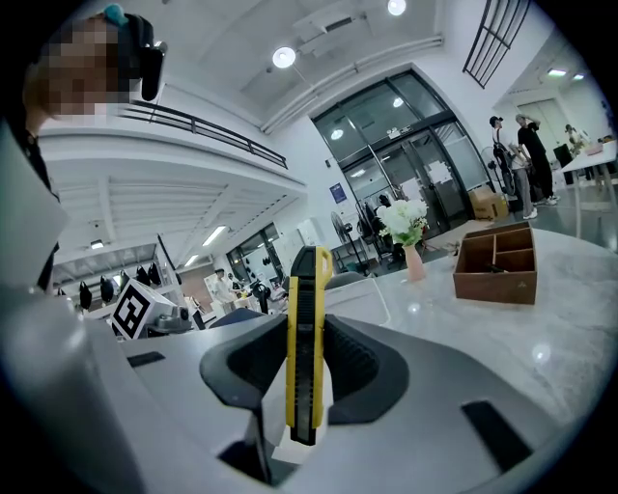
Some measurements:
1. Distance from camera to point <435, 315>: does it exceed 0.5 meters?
Nope.
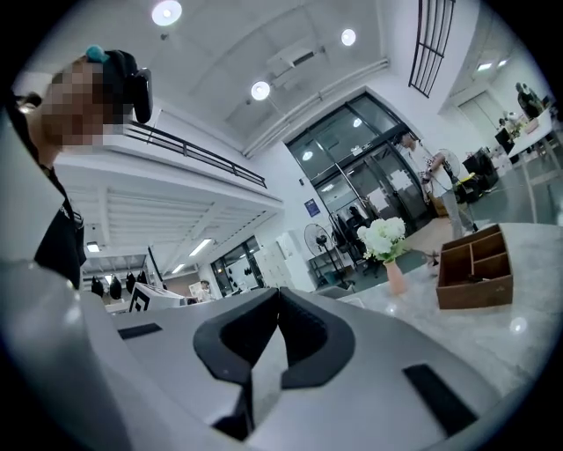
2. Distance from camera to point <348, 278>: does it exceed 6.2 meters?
Nope.
